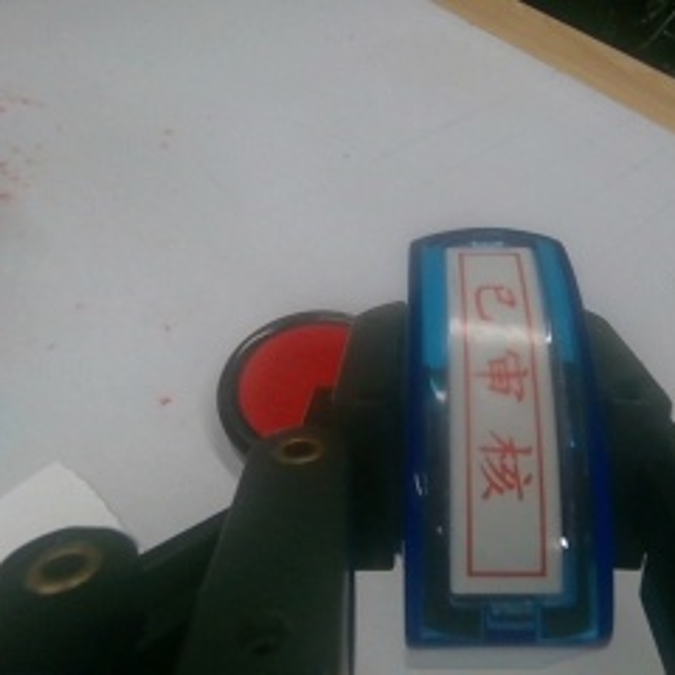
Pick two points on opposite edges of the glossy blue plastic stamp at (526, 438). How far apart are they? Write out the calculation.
Physical span ≈ 2.4 cm
Opposite edges: (409, 438), (600, 438)
Span in pixels = 600 − 409 = 191 px
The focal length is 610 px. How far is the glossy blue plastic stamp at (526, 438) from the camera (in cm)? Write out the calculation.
Depth = focal length × physical span ÷ span in pixels = 610 × 2.4 ÷ 191 = 7.7 cm
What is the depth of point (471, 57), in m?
0.394
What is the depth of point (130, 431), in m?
0.209
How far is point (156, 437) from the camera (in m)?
0.209
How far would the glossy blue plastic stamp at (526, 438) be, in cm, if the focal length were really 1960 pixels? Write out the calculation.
Depth = focal length × physical span ÷ span in pixels = 1960 × 2.4 ÷ 191 = 24.6 cm
